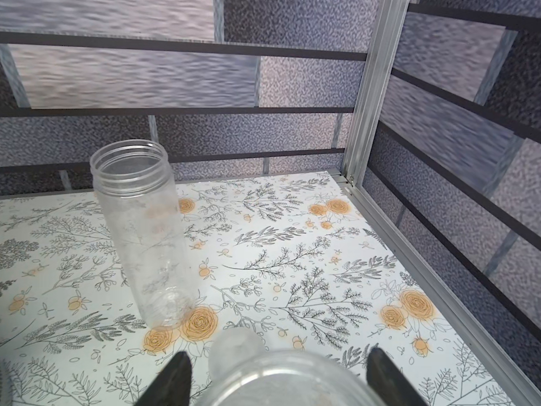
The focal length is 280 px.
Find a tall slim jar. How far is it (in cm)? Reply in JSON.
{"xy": [132, 174], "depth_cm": 20.0}
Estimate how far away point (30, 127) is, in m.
0.435
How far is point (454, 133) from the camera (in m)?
0.407
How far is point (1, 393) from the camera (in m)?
0.225
